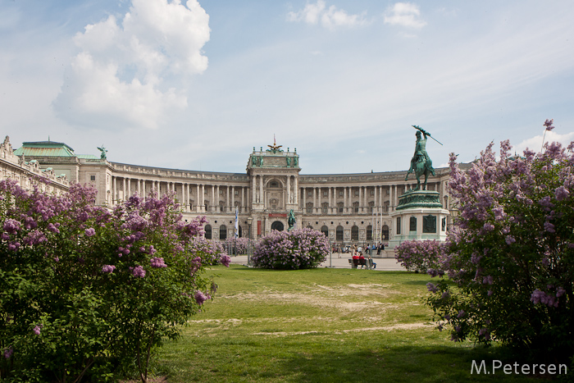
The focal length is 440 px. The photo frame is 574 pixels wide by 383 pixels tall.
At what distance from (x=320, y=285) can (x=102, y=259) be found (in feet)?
58.6

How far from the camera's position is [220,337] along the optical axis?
38.5ft

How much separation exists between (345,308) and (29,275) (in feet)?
38.8

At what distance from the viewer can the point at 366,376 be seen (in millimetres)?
8148

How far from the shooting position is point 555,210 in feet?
23.0

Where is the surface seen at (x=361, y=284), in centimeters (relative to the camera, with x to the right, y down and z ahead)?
(403, 507, 2392)

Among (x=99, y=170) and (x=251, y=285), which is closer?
(x=251, y=285)

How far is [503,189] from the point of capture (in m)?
8.04

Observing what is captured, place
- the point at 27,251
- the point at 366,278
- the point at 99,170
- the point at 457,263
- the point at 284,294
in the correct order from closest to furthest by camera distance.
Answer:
the point at 27,251, the point at 457,263, the point at 284,294, the point at 366,278, the point at 99,170

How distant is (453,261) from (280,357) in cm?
413

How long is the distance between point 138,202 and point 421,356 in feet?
21.8

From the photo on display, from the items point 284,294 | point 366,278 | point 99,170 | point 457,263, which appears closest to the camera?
point 457,263

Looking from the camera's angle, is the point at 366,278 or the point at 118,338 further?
the point at 366,278

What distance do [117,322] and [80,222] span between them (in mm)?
1849

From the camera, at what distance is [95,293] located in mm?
6875

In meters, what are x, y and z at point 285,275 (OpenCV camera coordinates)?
(-0.08, 5.71, 29.83)

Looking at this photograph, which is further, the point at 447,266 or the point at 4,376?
the point at 447,266

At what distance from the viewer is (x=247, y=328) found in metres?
13.0

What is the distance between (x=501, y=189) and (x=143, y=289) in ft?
21.2

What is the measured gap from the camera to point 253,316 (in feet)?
49.1

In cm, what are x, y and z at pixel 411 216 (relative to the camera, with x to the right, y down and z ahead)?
(1064, 211, 3775)

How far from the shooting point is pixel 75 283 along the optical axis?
7113mm

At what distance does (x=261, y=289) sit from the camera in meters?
22.1
